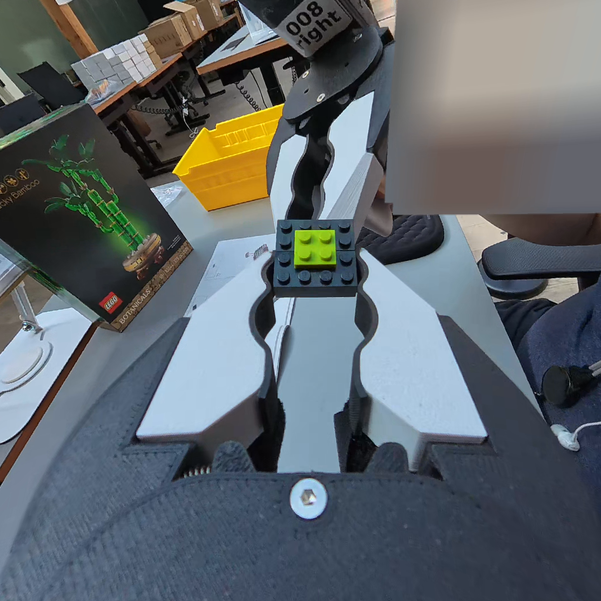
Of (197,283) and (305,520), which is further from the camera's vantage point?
(197,283)

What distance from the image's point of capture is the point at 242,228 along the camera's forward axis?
1.940 ft

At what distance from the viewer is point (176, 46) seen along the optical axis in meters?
3.416

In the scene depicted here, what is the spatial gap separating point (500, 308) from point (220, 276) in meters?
0.445

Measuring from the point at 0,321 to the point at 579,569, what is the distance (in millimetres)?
2992

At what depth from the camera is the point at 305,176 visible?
0.175 m

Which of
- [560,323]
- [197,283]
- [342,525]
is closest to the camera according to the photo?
[342,525]

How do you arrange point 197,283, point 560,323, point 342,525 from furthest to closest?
point 197,283, point 560,323, point 342,525

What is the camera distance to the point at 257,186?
61.6cm

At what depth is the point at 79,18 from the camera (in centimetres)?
488.3

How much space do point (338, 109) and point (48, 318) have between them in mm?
645

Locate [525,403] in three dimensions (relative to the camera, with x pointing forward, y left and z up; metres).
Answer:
(0.067, -0.050, -0.023)

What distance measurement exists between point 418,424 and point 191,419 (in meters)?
0.048

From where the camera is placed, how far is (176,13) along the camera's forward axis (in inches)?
139.52

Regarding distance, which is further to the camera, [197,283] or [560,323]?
[197,283]

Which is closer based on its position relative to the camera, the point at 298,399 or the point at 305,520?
the point at 305,520

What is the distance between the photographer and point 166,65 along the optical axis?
3.022m

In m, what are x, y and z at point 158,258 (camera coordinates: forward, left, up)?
(0.538, 0.235, 0.072)

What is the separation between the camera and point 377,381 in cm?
7.4

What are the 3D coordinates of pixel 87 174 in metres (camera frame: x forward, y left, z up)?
(0.421, 0.279, 0.169)

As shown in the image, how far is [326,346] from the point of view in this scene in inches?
14.52

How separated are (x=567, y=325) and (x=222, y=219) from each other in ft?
1.875

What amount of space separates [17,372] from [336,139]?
59.4 centimetres
